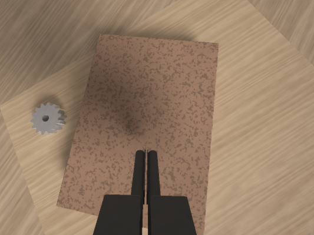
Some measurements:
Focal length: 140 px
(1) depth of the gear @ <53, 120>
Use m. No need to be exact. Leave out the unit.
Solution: 0.14
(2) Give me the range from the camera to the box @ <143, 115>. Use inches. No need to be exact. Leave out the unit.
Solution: 5
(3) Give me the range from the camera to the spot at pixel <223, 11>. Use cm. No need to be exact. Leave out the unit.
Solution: 17
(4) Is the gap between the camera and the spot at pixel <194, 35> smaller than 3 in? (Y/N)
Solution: N.
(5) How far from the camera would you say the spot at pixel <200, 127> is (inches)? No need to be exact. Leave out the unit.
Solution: 5
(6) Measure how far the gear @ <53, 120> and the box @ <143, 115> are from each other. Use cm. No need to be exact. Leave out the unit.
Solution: 10
